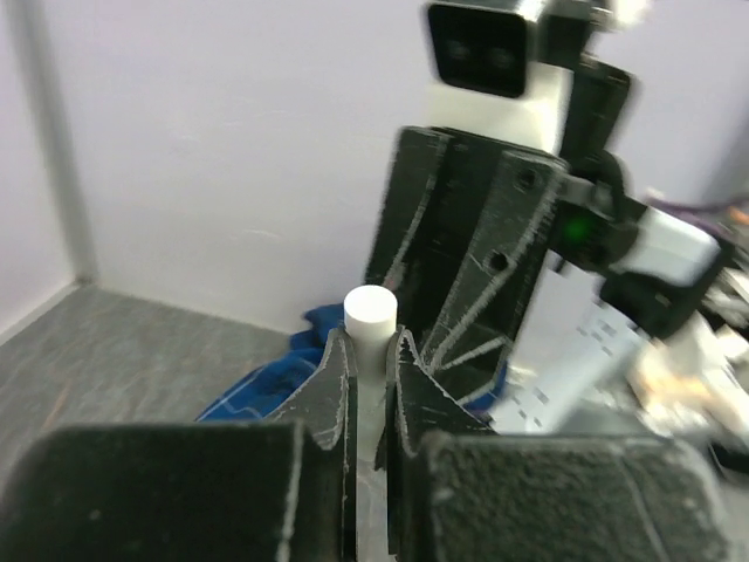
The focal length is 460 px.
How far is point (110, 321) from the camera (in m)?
0.790
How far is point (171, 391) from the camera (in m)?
0.689
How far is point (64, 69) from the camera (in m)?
0.682
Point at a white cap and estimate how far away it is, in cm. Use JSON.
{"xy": [370, 305], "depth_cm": 13.3}
